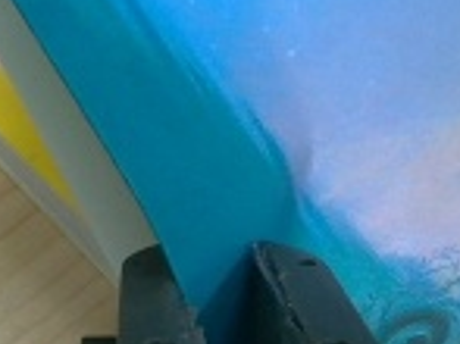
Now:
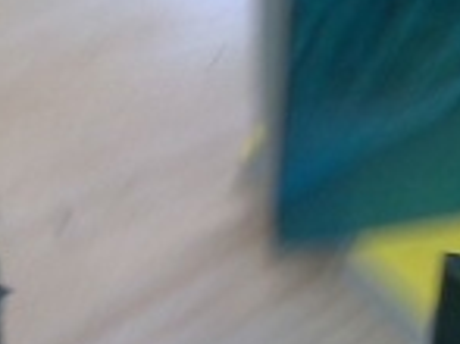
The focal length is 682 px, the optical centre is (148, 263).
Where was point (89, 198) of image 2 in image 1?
out of view
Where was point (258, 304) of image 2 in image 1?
out of view
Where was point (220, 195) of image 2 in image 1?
out of view
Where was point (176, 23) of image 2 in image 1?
out of view
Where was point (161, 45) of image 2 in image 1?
out of view
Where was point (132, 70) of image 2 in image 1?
out of view
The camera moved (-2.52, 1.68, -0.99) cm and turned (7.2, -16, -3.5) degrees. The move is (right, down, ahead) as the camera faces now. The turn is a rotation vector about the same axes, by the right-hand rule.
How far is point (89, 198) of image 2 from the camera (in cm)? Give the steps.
Same point in image 1: out of view, so can't triangulate
Estimated depth ≈ 22.6 cm
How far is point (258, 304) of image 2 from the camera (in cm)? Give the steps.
Same point in image 1: out of view, so can't triangulate
Estimated depth ≈ 20.0 cm
